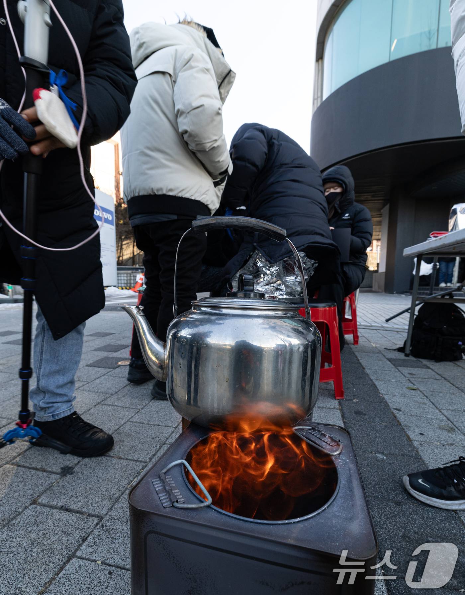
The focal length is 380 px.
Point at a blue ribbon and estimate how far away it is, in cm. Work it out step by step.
Position in the image: (64, 99)
Edge pixels: (52, 70), (78, 129)
Apparent span = √((78 − 52)² + (129 − 70)²) = 64 px
Real span ≈ 17.0 cm
Depth = focal length × real span ÷ apparent span = 380 × 17.0 ÷ 64 = 100.9 cm
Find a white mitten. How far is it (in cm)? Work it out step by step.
Position in the image: (54, 117)
Edge pixels: (36, 88), (74, 146)
Apparent span = √((74 − 36)² + (146 − 88)²) = 69 px
Real span ≈ 16.4 cm
Depth = focal length × real span ÷ apparent span = 380 × 16.4 ÷ 69 = 90.3 cm
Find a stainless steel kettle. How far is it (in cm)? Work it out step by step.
Position in the image: (235, 350)
Edge pixels: (178, 248), (289, 421)
Apparent span = √((289 − 178)² + (421 − 248)²) = 206 px
Real span ≈ 38.5 cm
Depth = focal length × real span ÷ apparent span = 380 × 38.5 ÷ 206 = 71.0 cm
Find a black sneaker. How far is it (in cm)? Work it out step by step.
Position in the image: (73, 436)
Edge pixels: (34, 425), (114, 443)
Apparent span = √((114 − 34)² + (443 − 425)²) = 82 px
Real span ≈ 25.8 cm
Depth = focal length × real span ÷ apparent span = 380 × 25.8 ÷ 82 = 119.6 cm
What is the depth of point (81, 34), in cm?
109.2
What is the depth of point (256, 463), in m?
0.780
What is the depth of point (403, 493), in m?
1.041
